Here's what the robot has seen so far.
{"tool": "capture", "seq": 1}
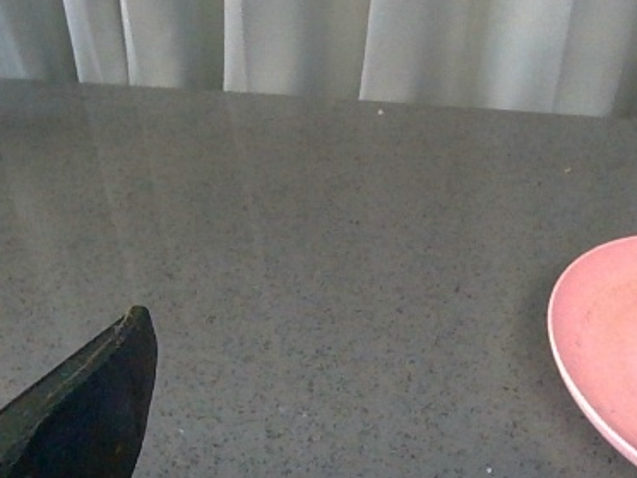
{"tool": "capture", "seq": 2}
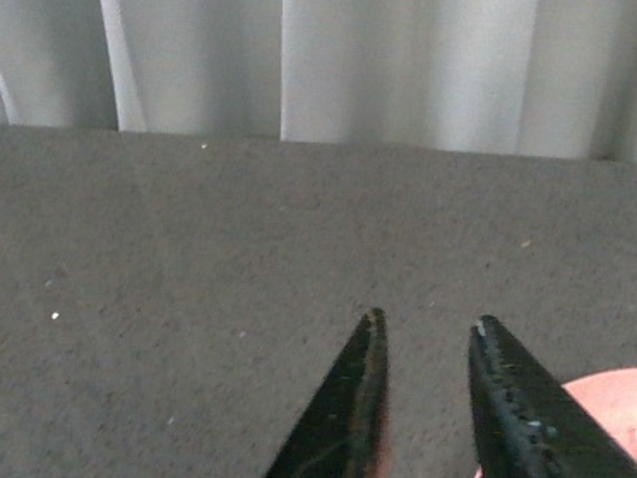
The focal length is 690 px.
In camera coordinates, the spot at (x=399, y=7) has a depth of 53 centimetres.
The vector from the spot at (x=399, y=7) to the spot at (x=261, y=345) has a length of 29 centimetres.
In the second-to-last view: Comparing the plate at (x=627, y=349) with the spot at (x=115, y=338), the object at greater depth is the plate at (x=627, y=349).
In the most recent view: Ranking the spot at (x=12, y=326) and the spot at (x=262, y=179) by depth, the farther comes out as the spot at (x=262, y=179).
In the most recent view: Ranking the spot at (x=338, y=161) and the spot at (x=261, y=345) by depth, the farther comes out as the spot at (x=338, y=161).
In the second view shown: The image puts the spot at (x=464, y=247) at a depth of 48 centimetres.
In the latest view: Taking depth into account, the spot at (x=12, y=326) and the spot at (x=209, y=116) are 26 centimetres apart.
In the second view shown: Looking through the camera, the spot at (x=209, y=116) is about 62 centimetres away.
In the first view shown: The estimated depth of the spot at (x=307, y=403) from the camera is 40 centimetres.
